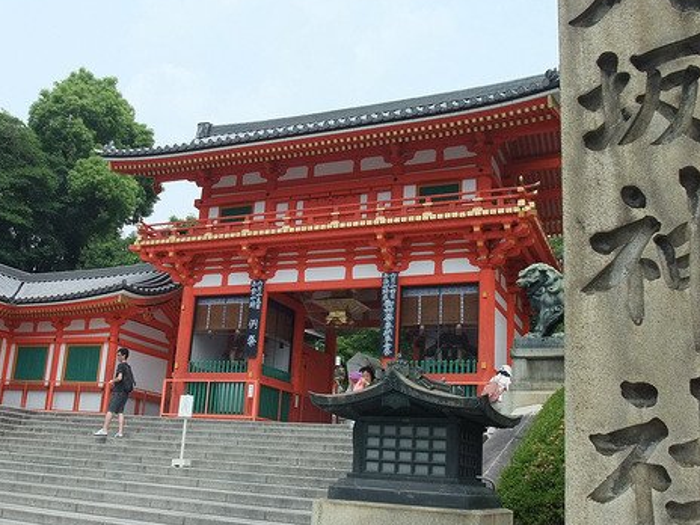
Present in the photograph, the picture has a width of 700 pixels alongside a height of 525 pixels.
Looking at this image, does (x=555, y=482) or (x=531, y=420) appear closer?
(x=555, y=482)

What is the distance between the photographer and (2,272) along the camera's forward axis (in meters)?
24.7

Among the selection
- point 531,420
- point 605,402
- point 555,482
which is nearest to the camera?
point 605,402

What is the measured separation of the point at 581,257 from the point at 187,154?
17.1 m

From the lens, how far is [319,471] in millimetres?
10042

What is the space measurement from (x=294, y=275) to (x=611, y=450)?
14.9 metres

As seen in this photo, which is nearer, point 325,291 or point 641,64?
point 641,64

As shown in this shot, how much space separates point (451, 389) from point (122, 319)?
16948mm

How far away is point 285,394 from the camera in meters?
18.6

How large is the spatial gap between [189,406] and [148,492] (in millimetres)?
1940

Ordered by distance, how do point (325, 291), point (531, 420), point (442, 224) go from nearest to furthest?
point (531, 420) < point (442, 224) < point (325, 291)

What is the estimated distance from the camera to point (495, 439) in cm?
908

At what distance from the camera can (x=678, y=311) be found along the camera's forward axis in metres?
3.47

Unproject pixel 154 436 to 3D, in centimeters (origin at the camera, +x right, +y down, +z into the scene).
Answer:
(-380, 339, 1362)

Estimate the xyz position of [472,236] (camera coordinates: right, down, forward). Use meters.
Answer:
(2.73, -0.59, 16.00)

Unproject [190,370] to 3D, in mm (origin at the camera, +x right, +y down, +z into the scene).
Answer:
(-4100, 2777, 18093)

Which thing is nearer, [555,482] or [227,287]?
[555,482]

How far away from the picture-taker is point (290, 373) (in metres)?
19.1

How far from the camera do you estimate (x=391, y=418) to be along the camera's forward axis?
195 inches

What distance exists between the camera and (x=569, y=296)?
3.71 metres

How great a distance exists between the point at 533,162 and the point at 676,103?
15596mm

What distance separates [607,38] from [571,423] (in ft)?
6.83

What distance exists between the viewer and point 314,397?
17.5 feet
